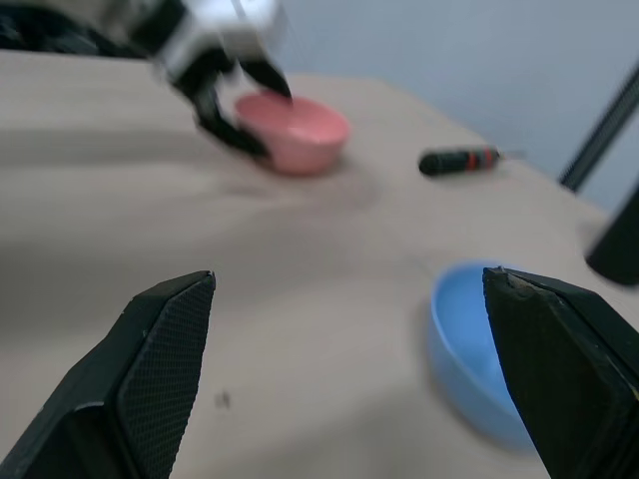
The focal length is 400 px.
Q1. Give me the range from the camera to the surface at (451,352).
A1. 21.1 cm from the camera.

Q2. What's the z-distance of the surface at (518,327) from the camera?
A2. Roughly 8.1 cm from the viewpoint.

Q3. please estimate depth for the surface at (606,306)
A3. About 7.0 cm.

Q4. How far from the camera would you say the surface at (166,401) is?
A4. Roughly 7.0 cm from the viewpoint.

